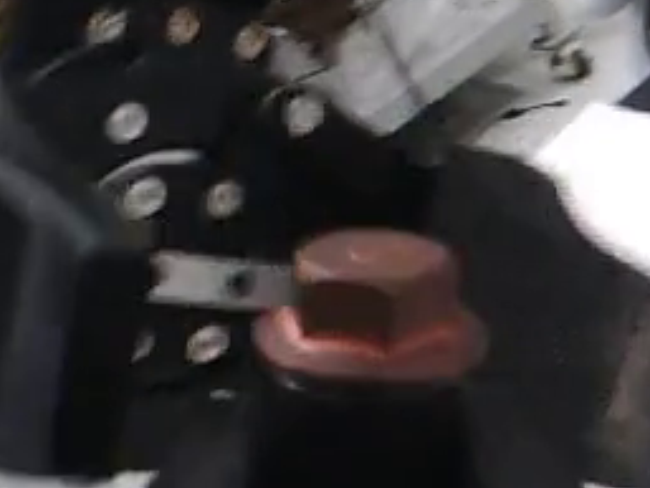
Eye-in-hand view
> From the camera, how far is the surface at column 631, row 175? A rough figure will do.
0.79 m
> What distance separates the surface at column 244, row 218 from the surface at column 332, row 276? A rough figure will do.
0.10 m
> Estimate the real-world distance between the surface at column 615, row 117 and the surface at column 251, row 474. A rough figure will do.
0.80 m
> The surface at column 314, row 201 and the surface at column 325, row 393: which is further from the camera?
the surface at column 314, row 201
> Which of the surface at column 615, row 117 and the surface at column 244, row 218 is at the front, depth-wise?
the surface at column 244, row 218
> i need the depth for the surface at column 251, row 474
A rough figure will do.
0.11 m
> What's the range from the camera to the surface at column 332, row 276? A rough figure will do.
0.10 m
